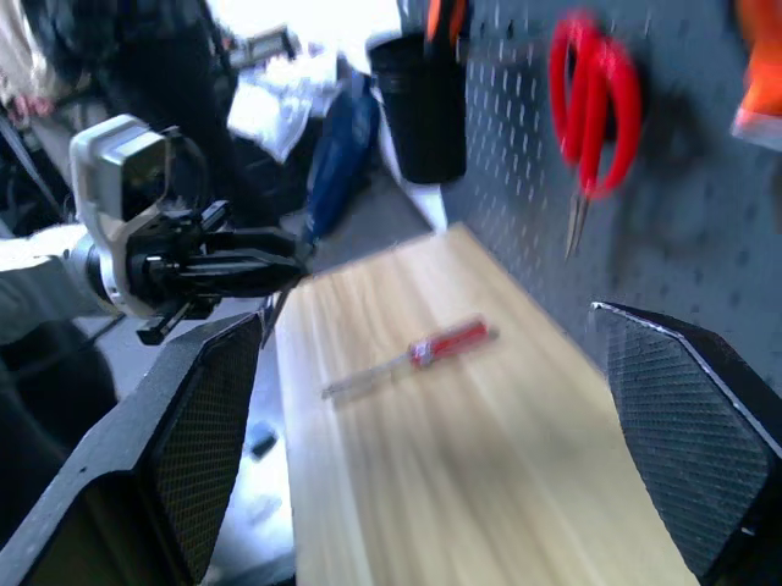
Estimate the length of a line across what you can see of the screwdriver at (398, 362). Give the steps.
True size ~ 18.3 cm
Opposite edges: (322, 393), (488, 327)
Apparent size = sqrt((488 - 322)**2 + (393 - 327)**2) = 179 px
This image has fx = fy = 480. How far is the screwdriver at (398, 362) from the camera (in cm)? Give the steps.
Distance = focal length * true size / apparent size = 480 * 18.3 / 179 = 49.1 cm
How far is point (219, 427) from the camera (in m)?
0.077
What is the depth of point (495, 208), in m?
0.523
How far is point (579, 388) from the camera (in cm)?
40.4
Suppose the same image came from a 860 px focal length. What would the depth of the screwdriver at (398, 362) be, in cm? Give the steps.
Distance = focal length * true size / apparent size = 860 * 18.3 / 179 = 87.9 cm
